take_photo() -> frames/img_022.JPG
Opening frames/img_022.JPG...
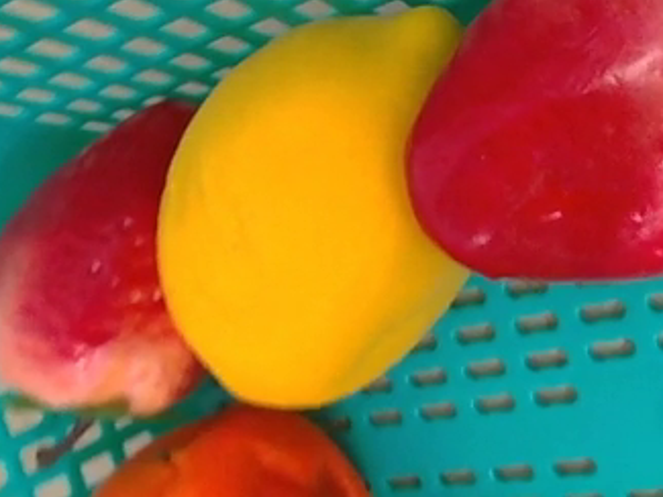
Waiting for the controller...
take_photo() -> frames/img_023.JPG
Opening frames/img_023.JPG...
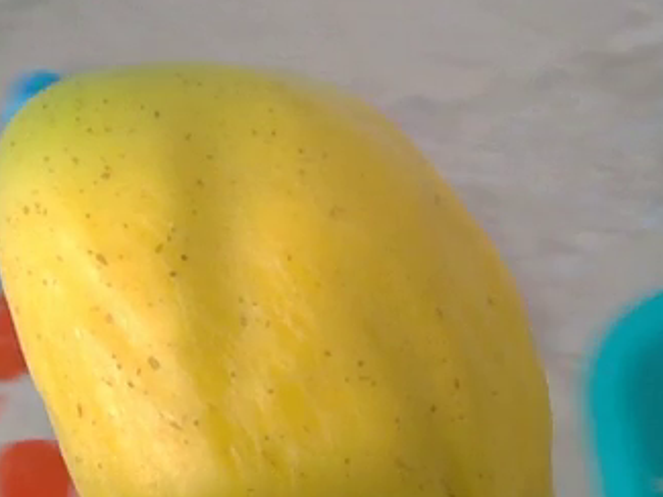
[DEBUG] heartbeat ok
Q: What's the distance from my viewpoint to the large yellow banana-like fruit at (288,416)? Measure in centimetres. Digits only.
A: 7.1
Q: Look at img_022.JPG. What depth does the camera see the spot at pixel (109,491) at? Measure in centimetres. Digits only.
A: 18.2
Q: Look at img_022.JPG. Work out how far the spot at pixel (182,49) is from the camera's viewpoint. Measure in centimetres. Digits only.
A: 16.7
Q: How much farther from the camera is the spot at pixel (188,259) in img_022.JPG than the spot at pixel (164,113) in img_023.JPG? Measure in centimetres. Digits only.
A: 7.0
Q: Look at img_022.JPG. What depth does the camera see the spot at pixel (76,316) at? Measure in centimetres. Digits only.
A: 16.8
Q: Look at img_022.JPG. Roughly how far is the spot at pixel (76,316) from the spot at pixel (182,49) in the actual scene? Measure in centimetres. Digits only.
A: 5.9
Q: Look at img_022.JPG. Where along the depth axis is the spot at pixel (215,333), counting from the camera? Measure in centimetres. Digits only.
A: 15.3
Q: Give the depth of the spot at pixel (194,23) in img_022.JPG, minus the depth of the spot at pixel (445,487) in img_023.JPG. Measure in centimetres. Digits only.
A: 8.2
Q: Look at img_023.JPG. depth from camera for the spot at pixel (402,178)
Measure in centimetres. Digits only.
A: 8.4
